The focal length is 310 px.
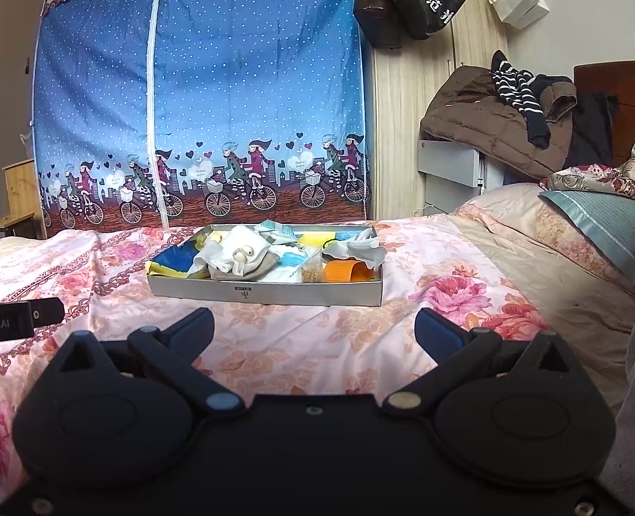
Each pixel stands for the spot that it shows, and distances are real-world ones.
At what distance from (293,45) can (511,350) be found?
128.4cm

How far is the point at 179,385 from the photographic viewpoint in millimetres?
63

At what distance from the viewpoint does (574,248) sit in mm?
520

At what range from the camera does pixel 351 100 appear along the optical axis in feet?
3.67

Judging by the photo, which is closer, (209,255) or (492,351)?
(492,351)

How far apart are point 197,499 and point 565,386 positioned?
0.08m

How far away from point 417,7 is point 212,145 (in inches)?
36.11

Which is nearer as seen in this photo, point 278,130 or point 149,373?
point 149,373

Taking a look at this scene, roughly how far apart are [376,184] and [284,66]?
0.62 m

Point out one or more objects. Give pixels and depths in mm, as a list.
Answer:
- shallow grey tray (268, 292): 413 mm

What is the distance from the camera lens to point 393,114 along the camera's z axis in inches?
44.48

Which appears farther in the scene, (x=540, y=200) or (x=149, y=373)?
(x=540, y=200)

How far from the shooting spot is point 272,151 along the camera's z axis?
115.0cm

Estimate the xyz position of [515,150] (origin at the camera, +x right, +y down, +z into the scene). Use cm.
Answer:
(56.6, -30.4, 70.9)

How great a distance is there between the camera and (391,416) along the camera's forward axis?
5.5 centimetres

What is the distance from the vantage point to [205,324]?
0.12 meters

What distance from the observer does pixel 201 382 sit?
0.07 m

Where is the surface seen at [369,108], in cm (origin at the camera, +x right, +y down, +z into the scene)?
(21.2, -60.6, 112.8)
